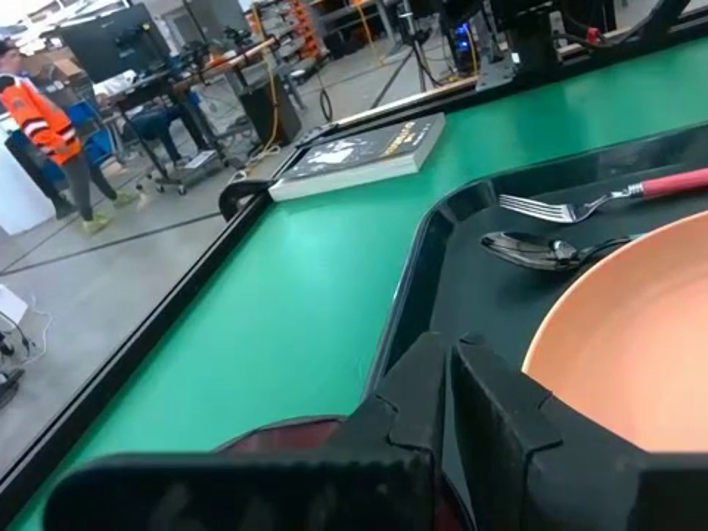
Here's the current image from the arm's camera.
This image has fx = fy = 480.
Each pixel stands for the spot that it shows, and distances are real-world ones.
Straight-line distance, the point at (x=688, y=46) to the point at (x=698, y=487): 70.8 centimeters.
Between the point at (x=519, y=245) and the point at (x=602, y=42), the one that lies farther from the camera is the point at (x=602, y=42).
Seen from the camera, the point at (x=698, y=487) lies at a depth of 3.3 centimeters.
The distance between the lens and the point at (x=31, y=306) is 376.2 centimeters.
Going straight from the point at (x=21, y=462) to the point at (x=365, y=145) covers 47.8 centimeters.
